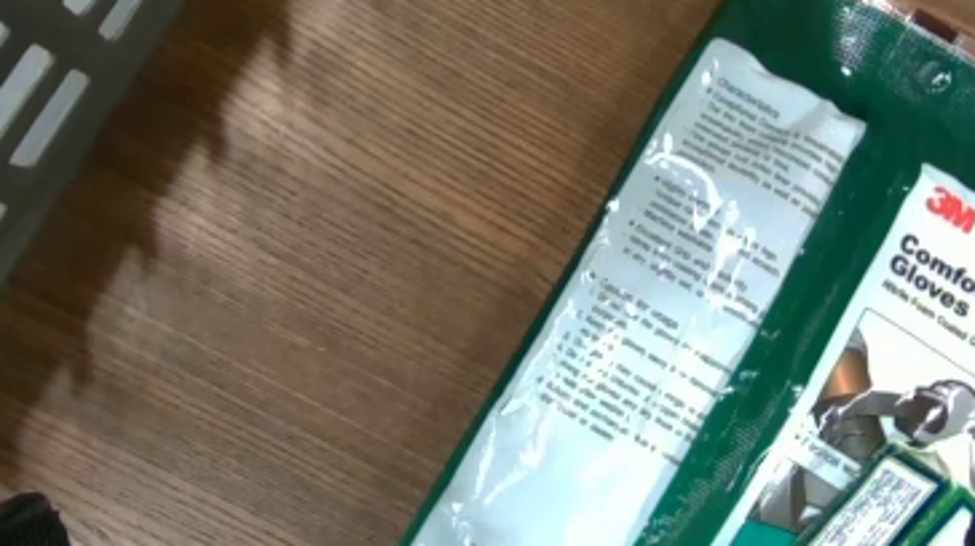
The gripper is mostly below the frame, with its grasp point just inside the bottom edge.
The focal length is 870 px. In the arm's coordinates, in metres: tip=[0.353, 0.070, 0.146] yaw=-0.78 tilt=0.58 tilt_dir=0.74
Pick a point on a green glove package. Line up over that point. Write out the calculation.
Green glove package: at (823, 282)
Going straight down, the gripper lands at: (506, 423)
Offset right in the image: about 0.087 m
Offset up in the image: about 0.040 m
Image right, in the arm's axes = (cos(yaw), sin(yaw)) = (cos(-0.78), sin(-0.78)) = (0.711, -0.703)
Image up, in the arm's axes = (-sin(yaw), cos(yaw)) = (0.703, 0.711)
Move = offset right * image right + offset up * image up = 0.087 * (0.711, -0.703) + 0.040 * (0.703, 0.711) = (0.090, -0.033) m
Goal = tip + move = (0.353, 0.070) + (0.090, -0.033) = (0.443, 0.037) m
Length of the move = sqrt(0.090^2 + (-0.033)^2) = 0.096 m
Already lined up (within 0.02 m)? 0.096 >= 0.02, so no
